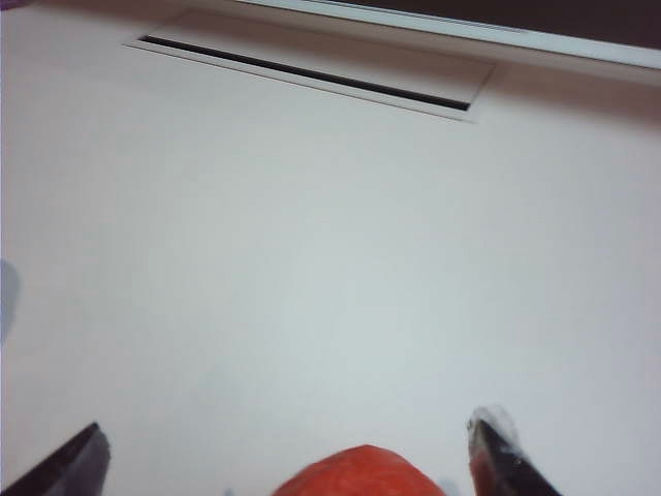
> Along the gripper's pointing direction, how far is the fingertip plane from the slot cover near 310,73, in m? Leave out the unit.
0.438
